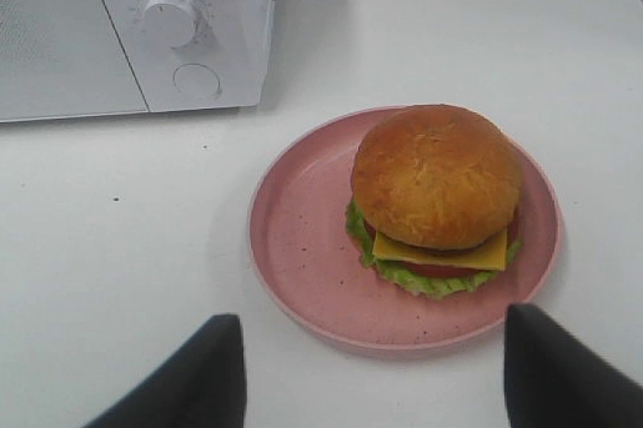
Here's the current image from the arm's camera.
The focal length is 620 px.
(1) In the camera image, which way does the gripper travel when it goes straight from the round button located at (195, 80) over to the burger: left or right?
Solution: right
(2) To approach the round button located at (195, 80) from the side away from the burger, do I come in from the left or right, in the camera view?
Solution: left
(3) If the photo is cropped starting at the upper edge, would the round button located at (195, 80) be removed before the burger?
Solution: yes
